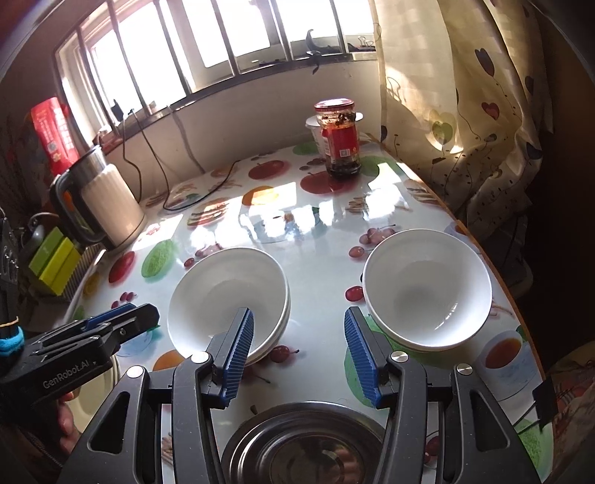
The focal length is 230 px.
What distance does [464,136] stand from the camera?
1.108 ft

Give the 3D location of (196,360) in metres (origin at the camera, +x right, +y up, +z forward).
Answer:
(-0.037, -0.040, 0.072)

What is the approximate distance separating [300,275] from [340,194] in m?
0.164

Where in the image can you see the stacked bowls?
(228,298)

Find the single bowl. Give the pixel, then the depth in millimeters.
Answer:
(428, 289), 189 millimeters

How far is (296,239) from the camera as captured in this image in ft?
1.007

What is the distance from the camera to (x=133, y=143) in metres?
0.499

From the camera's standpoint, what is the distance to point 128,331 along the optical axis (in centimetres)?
12.0

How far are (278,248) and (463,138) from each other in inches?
17.39

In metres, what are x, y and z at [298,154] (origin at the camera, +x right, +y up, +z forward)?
(0.003, 0.233, 0.504)

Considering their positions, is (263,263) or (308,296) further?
(308,296)

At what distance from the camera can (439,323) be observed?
0.171 metres

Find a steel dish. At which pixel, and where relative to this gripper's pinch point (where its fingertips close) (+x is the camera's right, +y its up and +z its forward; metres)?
[301,442], offset (0.002, -0.114, 0.007)

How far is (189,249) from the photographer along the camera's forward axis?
1.144 ft

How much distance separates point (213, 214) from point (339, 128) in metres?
0.268

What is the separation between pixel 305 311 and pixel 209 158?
545 mm

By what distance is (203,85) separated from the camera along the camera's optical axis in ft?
1.527

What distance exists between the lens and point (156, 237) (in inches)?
16.01

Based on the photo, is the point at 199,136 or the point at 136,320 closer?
the point at 136,320

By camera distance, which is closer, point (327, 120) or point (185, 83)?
point (327, 120)
